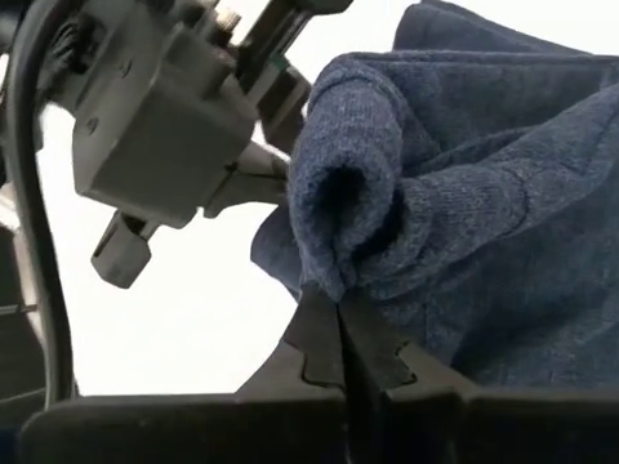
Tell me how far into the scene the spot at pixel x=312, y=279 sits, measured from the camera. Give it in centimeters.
10.3
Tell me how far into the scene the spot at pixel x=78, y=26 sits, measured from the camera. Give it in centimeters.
12.6
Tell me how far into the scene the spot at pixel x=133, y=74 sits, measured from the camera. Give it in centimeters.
10.8
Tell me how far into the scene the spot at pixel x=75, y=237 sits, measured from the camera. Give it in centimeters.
41.9
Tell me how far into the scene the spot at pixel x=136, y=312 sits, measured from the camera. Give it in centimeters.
35.6
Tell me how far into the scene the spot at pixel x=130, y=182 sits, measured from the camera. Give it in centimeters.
11.5
